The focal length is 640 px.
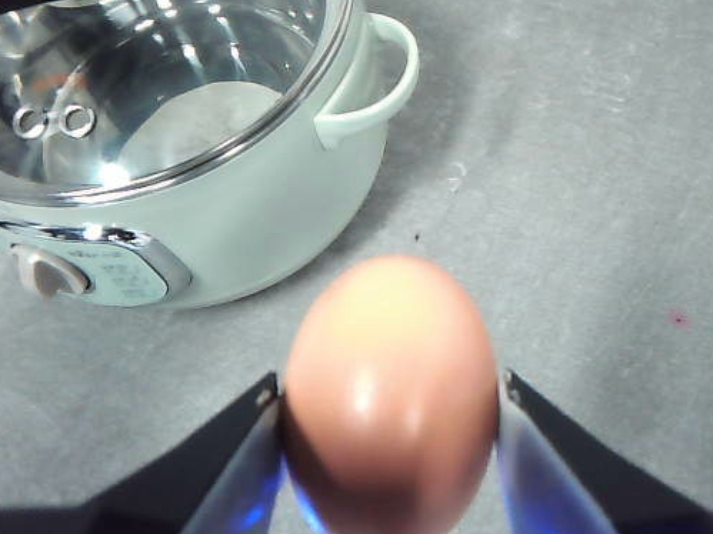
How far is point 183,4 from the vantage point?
1.382 feet

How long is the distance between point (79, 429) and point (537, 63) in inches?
14.95

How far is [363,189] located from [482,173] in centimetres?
8.9

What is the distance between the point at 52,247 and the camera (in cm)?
31.2

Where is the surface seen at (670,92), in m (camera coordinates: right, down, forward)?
(0.210, -0.117, 0.422)

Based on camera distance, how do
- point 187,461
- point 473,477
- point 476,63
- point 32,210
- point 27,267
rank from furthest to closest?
point 476,63 → point 27,267 → point 32,210 → point 473,477 → point 187,461

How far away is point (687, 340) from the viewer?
0.348 metres

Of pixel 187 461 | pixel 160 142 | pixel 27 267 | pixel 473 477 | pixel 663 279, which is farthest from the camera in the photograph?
pixel 160 142

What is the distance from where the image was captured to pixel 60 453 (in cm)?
38.0

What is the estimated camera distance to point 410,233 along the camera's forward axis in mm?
407

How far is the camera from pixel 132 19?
16.89 inches

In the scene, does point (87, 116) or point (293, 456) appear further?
point (87, 116)

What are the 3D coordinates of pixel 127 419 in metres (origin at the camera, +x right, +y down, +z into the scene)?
(-0.132, 0.088, 0.382)

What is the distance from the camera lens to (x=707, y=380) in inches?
13.29

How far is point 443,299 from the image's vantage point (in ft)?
0.391

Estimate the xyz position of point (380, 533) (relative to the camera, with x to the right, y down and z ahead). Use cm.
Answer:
(0.4, 4.5, 10.9)

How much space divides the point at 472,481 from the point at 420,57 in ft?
1.331

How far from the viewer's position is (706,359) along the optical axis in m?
0.343

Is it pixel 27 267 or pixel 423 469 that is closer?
pixel 423 469

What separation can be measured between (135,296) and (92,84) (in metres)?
0.178

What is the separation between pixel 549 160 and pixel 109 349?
0.301 metres

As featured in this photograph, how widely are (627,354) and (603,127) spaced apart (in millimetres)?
157

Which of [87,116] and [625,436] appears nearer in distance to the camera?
[87,116]
